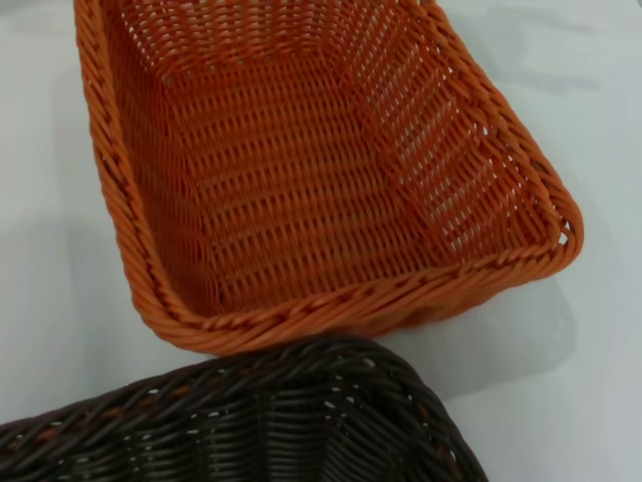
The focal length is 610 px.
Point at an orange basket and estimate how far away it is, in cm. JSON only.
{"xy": [315, 166], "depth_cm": 38.2}
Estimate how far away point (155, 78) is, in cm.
40.4
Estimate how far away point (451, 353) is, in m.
0.333
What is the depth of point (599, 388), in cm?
33.1
